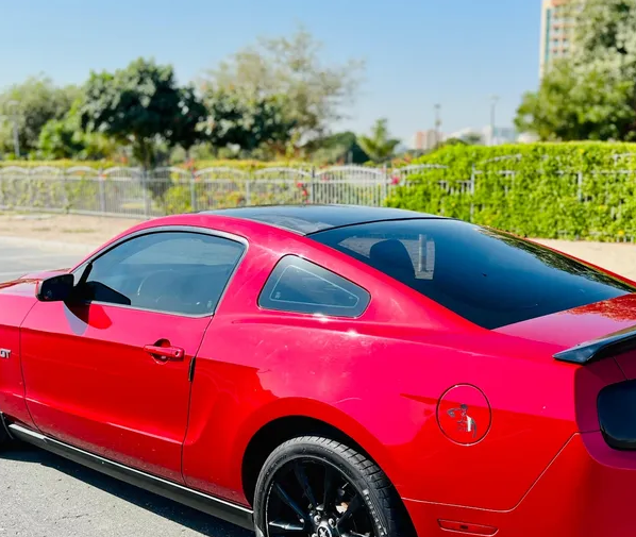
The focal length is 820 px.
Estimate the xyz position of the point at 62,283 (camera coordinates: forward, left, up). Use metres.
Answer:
(3.99, 1.23, -0.07)

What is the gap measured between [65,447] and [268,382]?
63.6 inches

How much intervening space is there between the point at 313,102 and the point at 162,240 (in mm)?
56839

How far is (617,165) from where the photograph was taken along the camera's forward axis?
15962mm

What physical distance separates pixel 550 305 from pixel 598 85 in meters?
35.7

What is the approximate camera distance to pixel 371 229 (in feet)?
11.5

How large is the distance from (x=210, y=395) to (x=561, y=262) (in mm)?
1714

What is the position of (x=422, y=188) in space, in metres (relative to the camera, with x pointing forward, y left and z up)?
(18.44, -2.38, 1.81)

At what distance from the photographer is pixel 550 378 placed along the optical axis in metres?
2.38

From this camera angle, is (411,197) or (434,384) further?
(411,197)

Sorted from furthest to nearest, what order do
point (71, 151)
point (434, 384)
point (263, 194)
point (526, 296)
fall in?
point (71, 151), point (263, 194), point (526, 296), point (434, 384)

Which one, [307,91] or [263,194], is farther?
[307,91]

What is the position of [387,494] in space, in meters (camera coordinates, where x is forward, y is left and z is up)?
(2.64, -0.23, -0.74)

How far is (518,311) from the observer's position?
2.91 m

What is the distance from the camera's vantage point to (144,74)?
2702 cm

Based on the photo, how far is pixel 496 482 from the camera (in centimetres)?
242

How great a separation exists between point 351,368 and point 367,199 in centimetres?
1745

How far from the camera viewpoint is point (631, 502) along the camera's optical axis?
7.48ft

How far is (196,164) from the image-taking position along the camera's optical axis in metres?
25.7

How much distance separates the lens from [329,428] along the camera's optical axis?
2.83 metres

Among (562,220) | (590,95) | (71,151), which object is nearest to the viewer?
(562,220)

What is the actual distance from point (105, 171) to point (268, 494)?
2564cm

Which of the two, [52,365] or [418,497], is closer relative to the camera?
[418,497]
